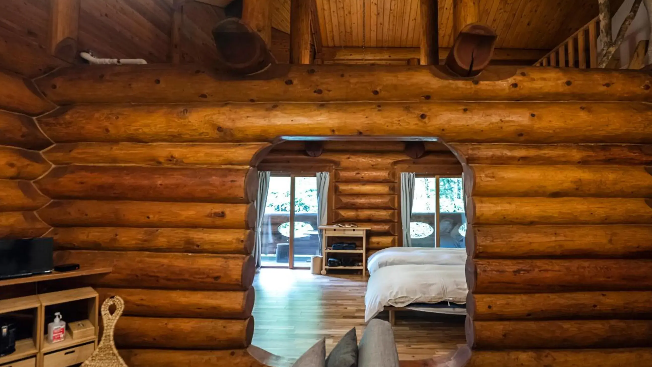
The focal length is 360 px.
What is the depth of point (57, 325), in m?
2.94
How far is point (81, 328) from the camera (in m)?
3.06
